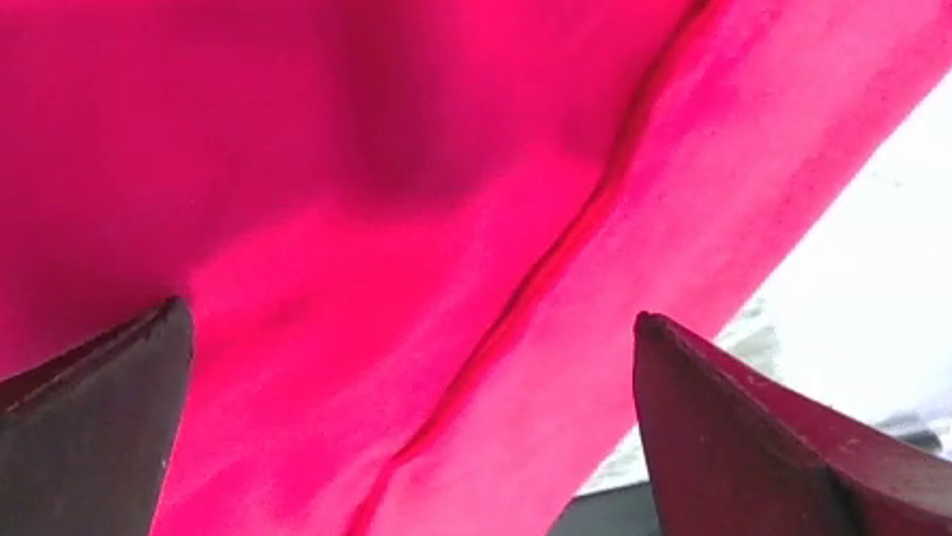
How far across, left or right, is the cloth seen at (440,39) from the jaws, in mm? Use a full sentence.
The side-to-side move that centers the gripper on the cloth is 5 mm right.
